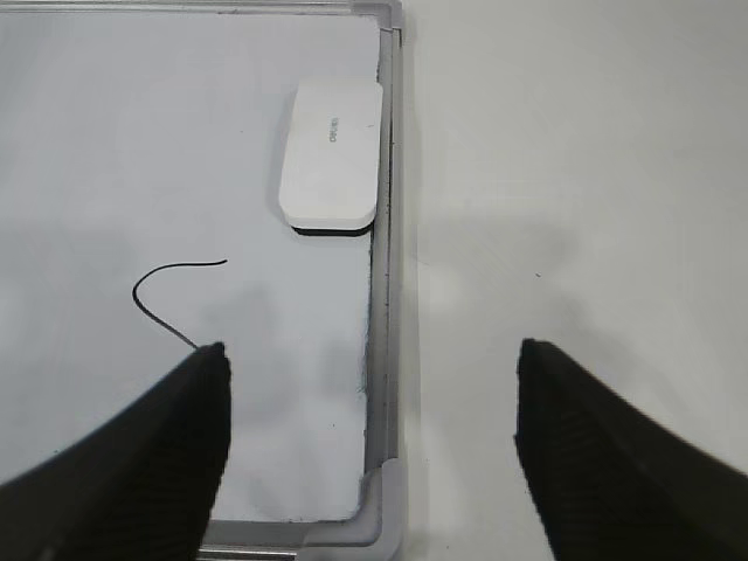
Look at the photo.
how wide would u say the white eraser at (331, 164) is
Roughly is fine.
6 centimetres

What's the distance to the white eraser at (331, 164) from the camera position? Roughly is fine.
37 centimetres

